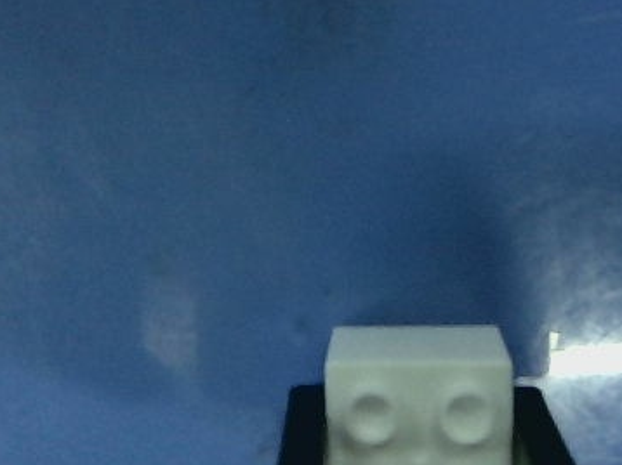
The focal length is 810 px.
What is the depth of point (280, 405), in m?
0.164
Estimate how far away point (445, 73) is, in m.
0.159
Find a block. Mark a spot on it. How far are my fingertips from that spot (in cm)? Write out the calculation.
Where the fingertips would meet: at (423, 427), depth ≈ 16.0 cm
Block: at (419, 413), depth ≈ 13.8 cm
Forward = object depth − fingertip depth = 13.8 − 16.0 = -2.2 cm
Right of the fingertips ≈ -0.2 cm
Down from the fingertips ≈ -1.0 cm
Total distance = √(forward² + right² + down²) = √((-2.2)² + (-0.2)² + (-1.0)²) = 2.4 cm
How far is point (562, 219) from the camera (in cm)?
16.4
